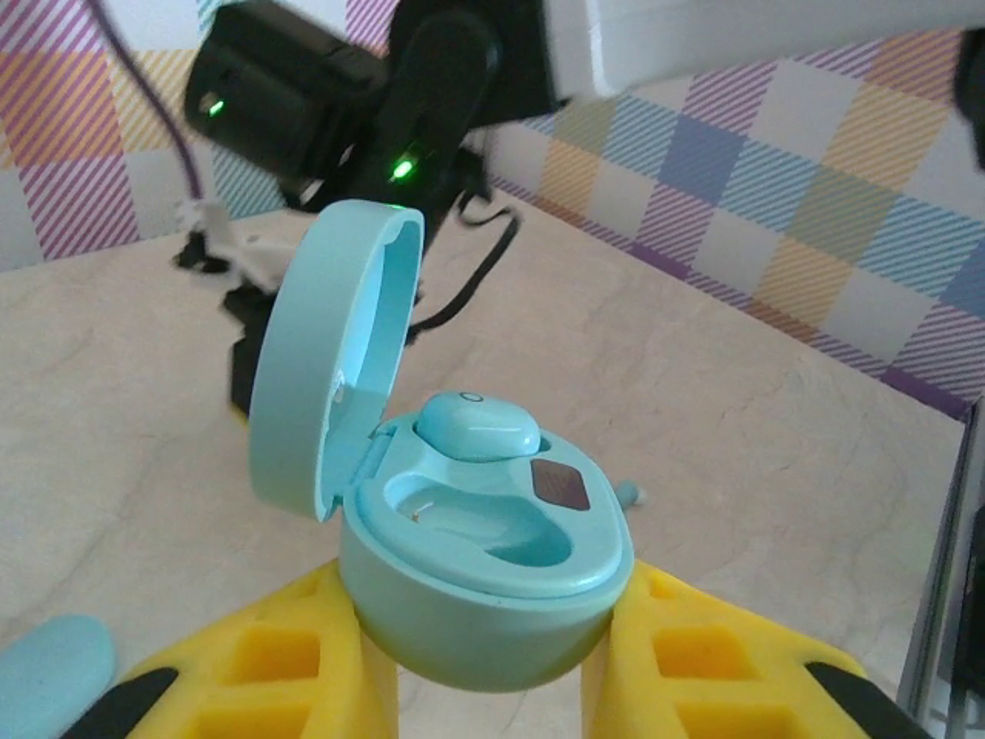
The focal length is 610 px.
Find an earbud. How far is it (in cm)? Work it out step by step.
Position in the image: (470, 427)
Opposite edges: (416, 427), (537, 427)
Size in the image = 537 - 416 = 121 px
True size ≈ 2.0 cm
Distance from the camera = focal length * true size / size in the image = 610 * 2.0 / 121 = 10.1 cm
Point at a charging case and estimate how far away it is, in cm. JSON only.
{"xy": [487, 568], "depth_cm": 6.6}
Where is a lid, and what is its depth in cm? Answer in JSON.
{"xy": [340, 319], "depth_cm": 6.7}
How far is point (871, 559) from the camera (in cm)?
43.4
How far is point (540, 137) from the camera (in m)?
0.89
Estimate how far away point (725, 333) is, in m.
0.66
